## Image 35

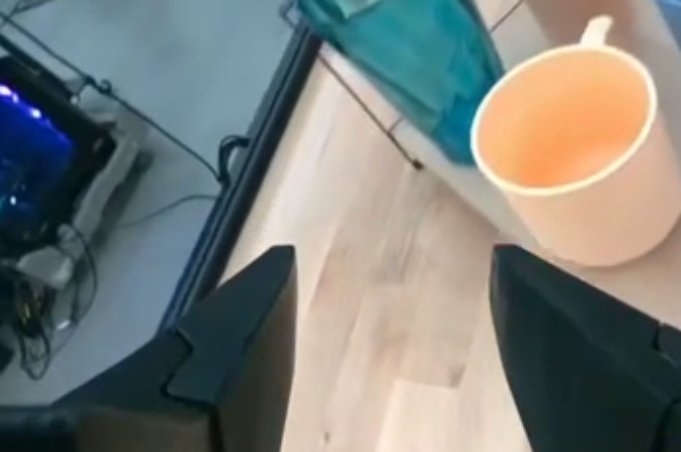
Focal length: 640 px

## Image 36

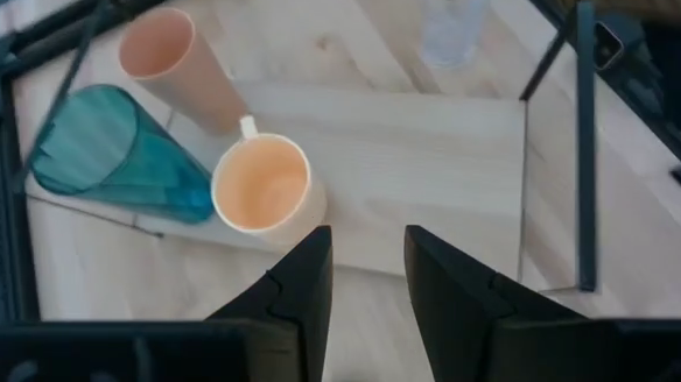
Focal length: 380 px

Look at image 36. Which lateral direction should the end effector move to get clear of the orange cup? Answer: right
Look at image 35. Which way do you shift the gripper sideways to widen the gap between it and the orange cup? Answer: left
